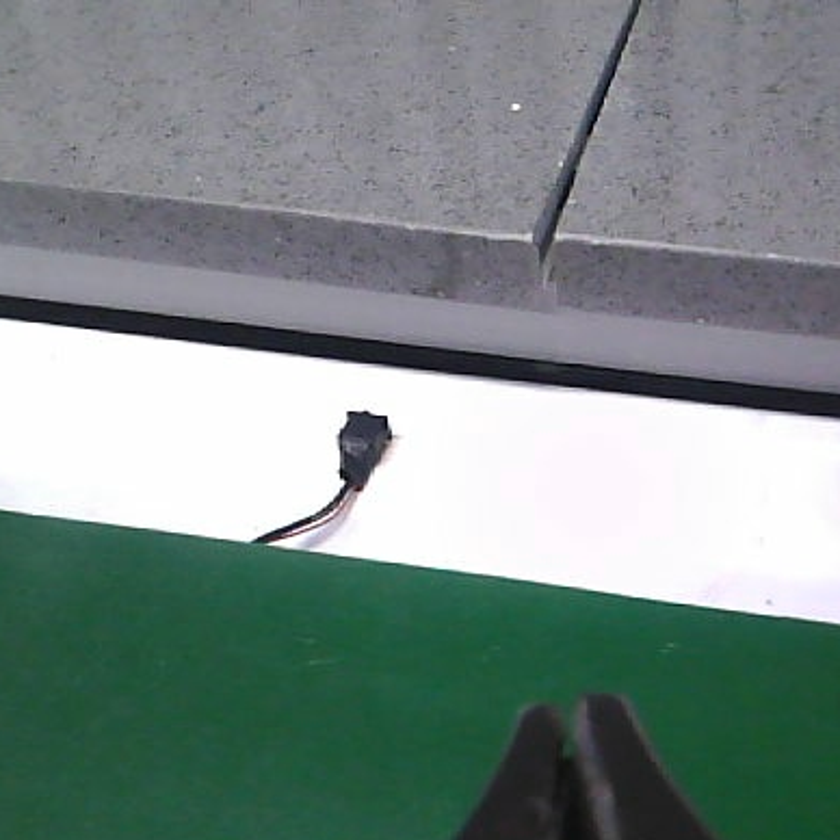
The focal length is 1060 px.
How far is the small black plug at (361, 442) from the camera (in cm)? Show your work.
Real size ≈ 3.8 cm
Edge pixels: (344, 482), (375, 413)
Apparent size = √((375 − 344)² + (482 − 413)²) = 76 px
Depth = focal length × real size / apparent size = 1060 × 3.8 / 76 = 53.0 cm
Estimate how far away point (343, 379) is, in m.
0.552
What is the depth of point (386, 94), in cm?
55.9
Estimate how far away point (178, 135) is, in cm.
53.4
